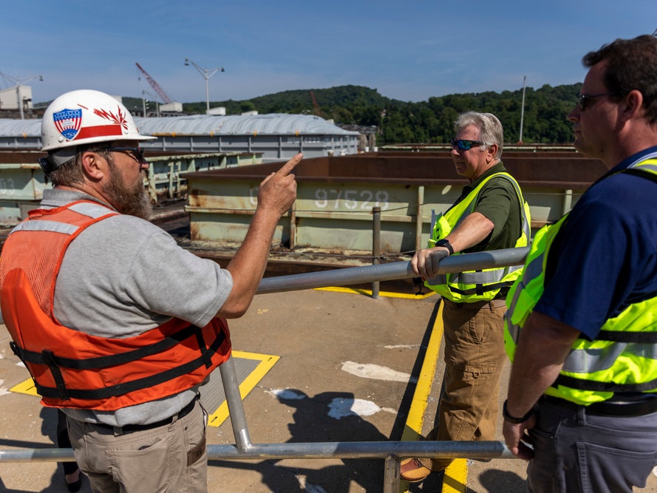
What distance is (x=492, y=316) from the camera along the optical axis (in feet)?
8.39

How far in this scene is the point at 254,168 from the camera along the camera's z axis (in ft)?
27.8

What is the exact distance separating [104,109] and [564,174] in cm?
947

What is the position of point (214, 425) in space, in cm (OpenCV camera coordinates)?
(-85, 133, 356)

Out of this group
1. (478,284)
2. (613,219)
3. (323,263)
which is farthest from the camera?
(323,263)

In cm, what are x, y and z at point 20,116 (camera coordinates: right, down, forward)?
(-2995, -1264, 4670)

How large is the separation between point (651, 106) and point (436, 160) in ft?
30.5

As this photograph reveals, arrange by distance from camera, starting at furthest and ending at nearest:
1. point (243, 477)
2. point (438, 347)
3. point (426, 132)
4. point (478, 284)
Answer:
point (426, 132) > point (438, 347) > point (243, 477) > point (478, 284)

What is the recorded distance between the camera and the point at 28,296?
142cm

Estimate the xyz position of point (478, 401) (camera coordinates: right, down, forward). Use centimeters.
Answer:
(82, 85, 259)

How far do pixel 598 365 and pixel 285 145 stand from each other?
19.2 metres

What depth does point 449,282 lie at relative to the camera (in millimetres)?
2536

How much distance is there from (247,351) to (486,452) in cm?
335

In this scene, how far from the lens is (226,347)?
68.7 inches

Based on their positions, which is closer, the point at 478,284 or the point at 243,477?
the point at 478,284

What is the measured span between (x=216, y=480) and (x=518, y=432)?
2199mm

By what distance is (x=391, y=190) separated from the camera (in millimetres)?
6592

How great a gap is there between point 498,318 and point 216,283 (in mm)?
1734

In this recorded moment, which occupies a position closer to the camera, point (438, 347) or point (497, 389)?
point (497, 389)

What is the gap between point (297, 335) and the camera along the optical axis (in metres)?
5.13

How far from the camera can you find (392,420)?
356 centimetres

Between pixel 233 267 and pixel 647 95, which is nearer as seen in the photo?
pixel 647 95

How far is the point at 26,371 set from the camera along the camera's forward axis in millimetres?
4554
